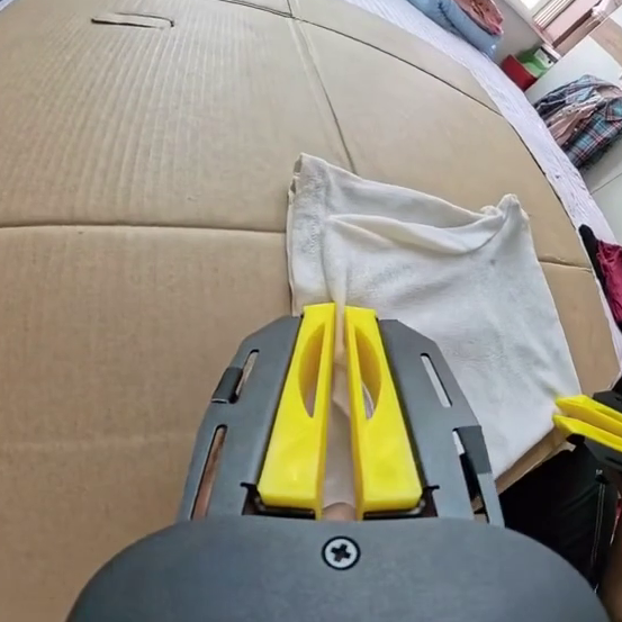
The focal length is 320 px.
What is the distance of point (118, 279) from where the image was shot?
20.5 cm

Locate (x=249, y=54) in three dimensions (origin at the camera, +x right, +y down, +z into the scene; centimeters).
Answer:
(-9.9, -38.0, 37.7)

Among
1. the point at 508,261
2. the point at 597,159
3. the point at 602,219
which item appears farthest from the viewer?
the point at 597,159

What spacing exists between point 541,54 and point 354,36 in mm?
2850

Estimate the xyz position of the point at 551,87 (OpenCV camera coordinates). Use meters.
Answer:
(2.002, -1.902, 1.771)

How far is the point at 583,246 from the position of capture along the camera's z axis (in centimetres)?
69.8

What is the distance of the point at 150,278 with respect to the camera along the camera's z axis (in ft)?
0.71

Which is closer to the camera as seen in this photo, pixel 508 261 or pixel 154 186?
pixel 154 186

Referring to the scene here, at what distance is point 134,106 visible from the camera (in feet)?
0.86

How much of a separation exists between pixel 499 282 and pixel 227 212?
1.113 ft

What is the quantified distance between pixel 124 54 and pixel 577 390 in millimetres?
801

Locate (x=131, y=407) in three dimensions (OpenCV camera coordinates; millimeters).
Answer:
(-117, 62, 182)

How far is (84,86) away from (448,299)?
0.46 m

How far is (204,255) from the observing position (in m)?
0.24

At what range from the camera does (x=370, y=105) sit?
0.45 metres

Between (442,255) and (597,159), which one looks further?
(597,159)

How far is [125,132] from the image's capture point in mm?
248

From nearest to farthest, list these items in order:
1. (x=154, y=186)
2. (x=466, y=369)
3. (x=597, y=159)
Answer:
(x=154, y=186), (x=466, y=369), (x=597, y=159)

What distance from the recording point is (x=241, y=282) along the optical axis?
24.6cm

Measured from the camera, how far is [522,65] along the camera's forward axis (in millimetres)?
1920

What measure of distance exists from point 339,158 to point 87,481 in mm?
395

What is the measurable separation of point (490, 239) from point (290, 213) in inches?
10.92

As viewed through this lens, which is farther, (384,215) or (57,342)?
(384,215)
